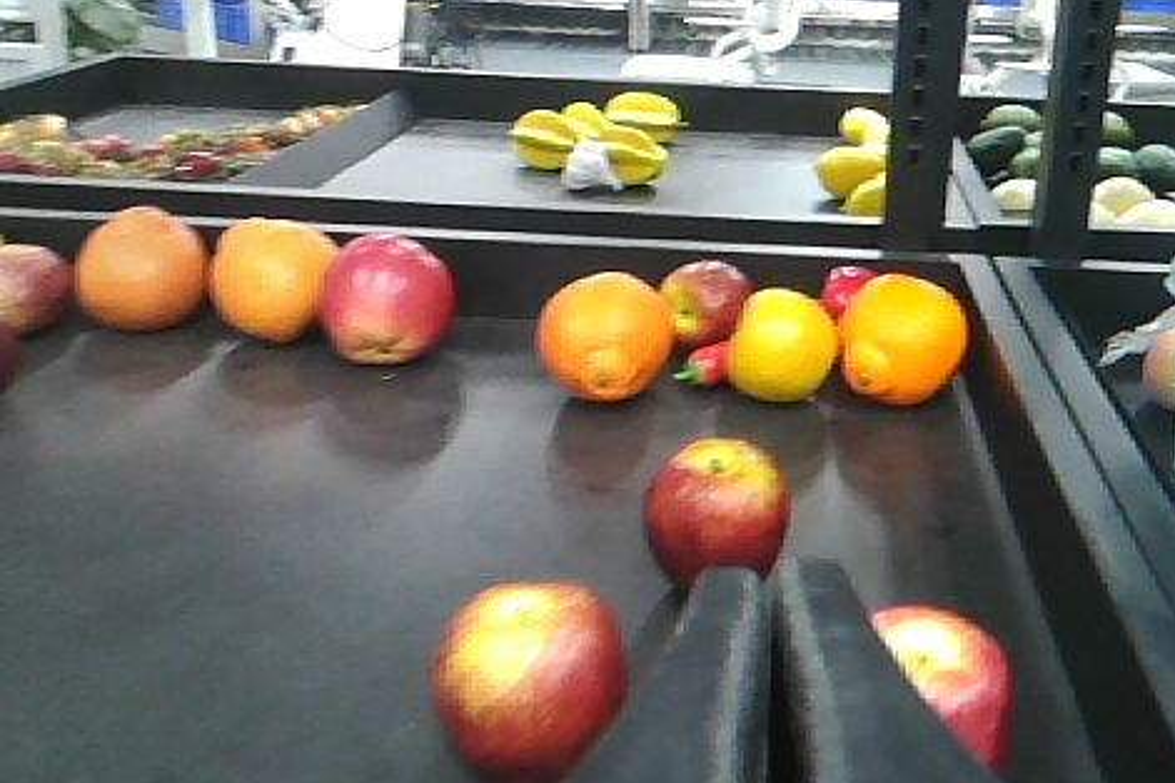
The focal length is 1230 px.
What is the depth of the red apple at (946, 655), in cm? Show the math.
Real size ≈ 6.3 cm
Endpoints: (901, 606), (1009, 724)
Size in pixels = √((1009 − 901)² + (724 − 606)²) = 160 px
Depth = focal length × real size ÷ size in pixels = 1230 × 6.3 ÷ 160 = 48.4 cm
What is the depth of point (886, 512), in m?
0.75
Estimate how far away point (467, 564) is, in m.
0.67
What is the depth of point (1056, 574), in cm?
63.1
